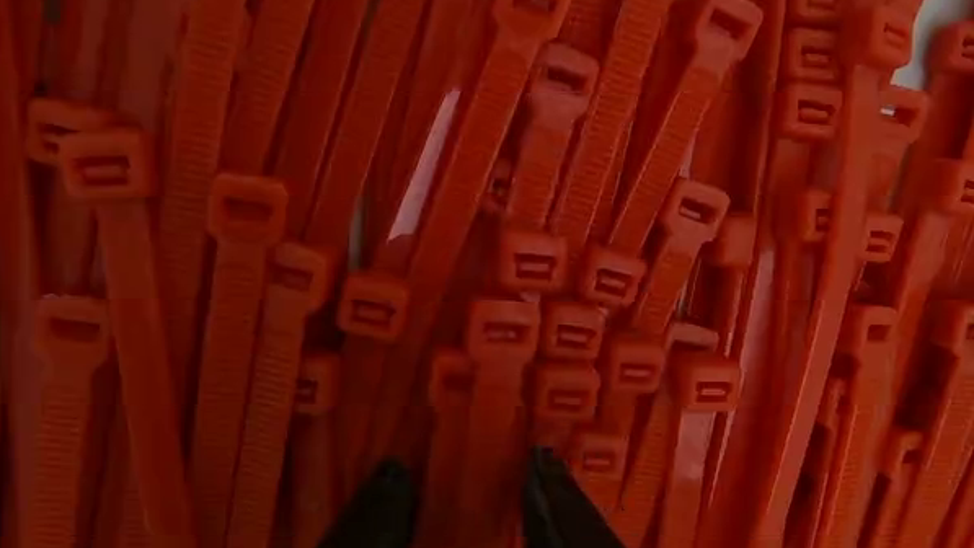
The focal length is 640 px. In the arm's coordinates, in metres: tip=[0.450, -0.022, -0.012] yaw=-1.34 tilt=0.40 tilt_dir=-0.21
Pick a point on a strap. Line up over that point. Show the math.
Strap: pixel (105, 167)
Spot straight below the gripper: (469, 486)
Gap right in the image ≈ -0.044 m
Gap up in the image ≈ 0.047 m
Image right, in the arm's axes = (cos(yaw), sin(yaw)) = (cos(-1.34), sin(-1.34)) = (0.229, -0.973)
Image up, in the arm's axes = (-sin(yaw), cos(yaw)) = (0.973, 0.229)
Move = gap right × image right + gap up × image up = -0.044 × (0.229, -0.973) + 0.047 × (0.973, 0.229) = (0.036, 0.054) m
New position = tip + move = (0.450, -0.022) + (0.036, 0.054) = (0.486, 0.032) m
Distance to move = √(0.036² + 0.054²) = 0.065 m
Lined up before the move (within 0.02 m)? 0.065 ≥ 0.02, so no
